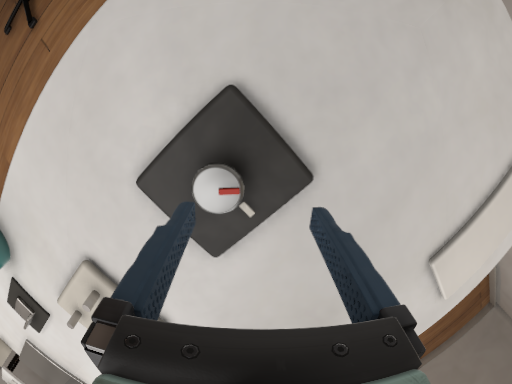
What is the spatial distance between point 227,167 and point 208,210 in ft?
0.156

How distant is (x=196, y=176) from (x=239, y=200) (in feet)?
0.155

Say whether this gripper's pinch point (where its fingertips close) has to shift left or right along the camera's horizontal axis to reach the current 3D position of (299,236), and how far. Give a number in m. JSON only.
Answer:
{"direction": "right", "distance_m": 0.057}

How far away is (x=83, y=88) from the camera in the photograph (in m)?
0.228

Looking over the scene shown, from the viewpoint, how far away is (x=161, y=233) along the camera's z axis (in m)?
0.118

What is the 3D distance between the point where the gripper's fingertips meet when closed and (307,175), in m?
0.114

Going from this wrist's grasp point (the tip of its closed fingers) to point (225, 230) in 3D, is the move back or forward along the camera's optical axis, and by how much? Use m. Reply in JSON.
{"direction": "forward", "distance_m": 0.112}

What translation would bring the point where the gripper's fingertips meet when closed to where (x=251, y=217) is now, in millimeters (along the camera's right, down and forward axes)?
(-3, 13, 107)

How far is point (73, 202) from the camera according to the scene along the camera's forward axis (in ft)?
0.911

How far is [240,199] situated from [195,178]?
0.048 metres

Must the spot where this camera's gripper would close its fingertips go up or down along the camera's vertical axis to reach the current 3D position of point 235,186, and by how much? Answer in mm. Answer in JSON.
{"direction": "up", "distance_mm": 22}

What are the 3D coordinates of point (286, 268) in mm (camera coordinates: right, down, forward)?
(42, 105, 319)

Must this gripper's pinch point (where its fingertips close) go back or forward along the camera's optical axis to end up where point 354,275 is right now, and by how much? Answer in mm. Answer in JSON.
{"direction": "back", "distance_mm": 73}

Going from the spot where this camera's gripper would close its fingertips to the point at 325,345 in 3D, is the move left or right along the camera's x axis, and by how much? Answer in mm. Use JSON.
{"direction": "right", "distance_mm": 19}

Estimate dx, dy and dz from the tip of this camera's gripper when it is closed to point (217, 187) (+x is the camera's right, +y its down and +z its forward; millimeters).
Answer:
(-35, -21, 61)

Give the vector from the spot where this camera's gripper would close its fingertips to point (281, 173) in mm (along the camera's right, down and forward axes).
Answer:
(29, -36, 90)

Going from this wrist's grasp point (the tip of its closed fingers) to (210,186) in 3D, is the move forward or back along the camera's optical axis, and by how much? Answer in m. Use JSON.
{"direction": "forward", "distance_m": 0.060}

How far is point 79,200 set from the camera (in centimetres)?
27.7

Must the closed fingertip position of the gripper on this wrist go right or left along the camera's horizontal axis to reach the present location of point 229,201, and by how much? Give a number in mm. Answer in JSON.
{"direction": "left", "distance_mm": 24}

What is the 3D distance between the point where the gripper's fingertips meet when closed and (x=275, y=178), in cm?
10.0
